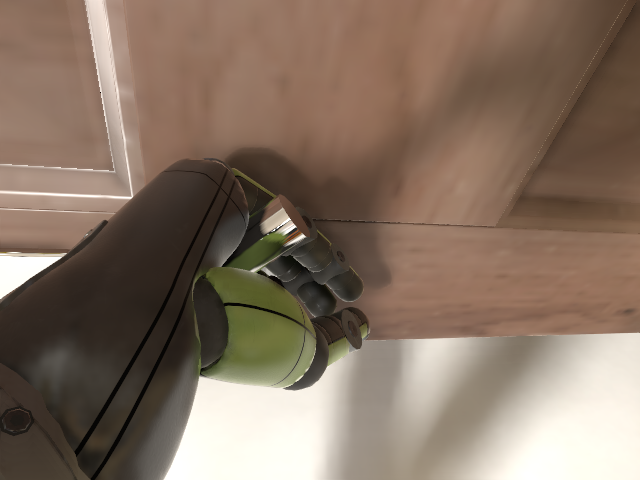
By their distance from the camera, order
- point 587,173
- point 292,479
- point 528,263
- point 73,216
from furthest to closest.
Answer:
1. point 292,479
2. point 528,263
3. point 587,173
4. point 73,216

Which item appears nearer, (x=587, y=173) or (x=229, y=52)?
(x=229, y=52)

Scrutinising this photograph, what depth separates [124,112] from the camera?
0.518ft

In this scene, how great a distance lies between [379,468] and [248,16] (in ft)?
1.521

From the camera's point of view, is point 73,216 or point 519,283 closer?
point 73,216

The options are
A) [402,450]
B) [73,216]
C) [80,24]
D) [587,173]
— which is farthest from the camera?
[402,450]

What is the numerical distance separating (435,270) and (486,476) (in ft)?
1.189

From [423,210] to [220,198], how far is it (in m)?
0.122

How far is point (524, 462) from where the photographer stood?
1.618ft

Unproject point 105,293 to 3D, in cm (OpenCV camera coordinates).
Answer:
(-4.0, 1.0, 7.7)

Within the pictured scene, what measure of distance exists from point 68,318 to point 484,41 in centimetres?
16.4

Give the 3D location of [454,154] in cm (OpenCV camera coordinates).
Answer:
(6.2, -4.0, 19.2)

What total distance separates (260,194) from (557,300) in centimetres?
23.8

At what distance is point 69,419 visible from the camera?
6.4 centimetres

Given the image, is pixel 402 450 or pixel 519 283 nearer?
pixel 519 283

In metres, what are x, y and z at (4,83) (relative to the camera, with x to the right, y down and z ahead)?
(-0.113, -0.056, 0.148)

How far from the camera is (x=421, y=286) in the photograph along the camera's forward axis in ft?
0.833

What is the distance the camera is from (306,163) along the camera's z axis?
0.600ft

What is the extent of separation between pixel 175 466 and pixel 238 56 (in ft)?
1.364

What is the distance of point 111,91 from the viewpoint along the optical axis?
15.5 centimetres

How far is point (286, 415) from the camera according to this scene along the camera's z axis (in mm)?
468

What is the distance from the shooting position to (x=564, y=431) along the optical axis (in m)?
0.525

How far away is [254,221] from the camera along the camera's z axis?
130 millimetres
